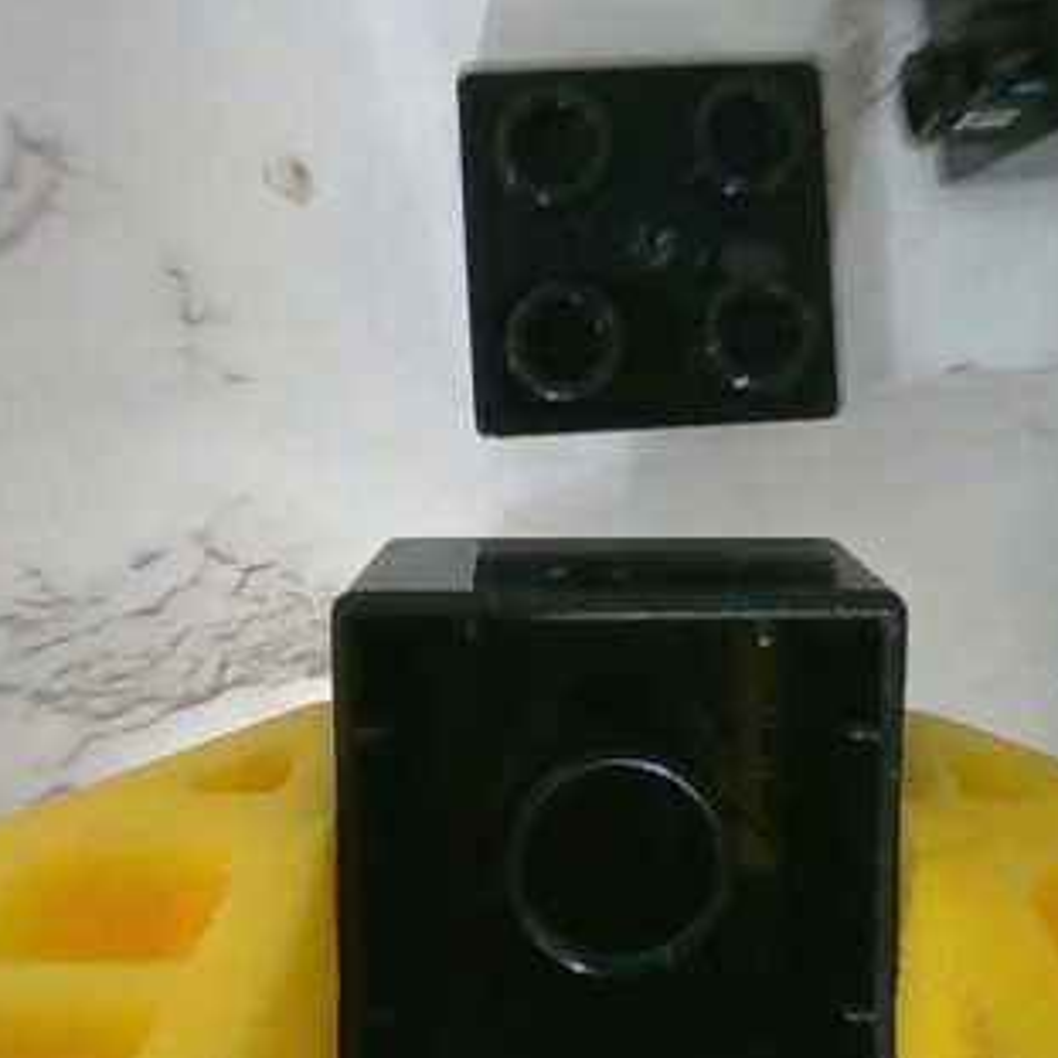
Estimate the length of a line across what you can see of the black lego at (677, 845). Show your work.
Real size: about 3.2 cm
Edge pixels: (338, 845), (896, 845)
Apparent size = 896 - 338 = 558 px
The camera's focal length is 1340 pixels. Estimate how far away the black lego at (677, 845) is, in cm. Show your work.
Depth = focal length * real size / apparent size = 1340 * 3.2 / 558 = 7.7 cm
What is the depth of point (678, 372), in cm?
11.1
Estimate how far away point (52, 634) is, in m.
0.128
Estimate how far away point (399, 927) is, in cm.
7.6
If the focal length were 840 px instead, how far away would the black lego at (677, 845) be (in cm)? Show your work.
Depth = focal length * real size / apparent size = 840 * 3.2 / 558 = 4.8 cm
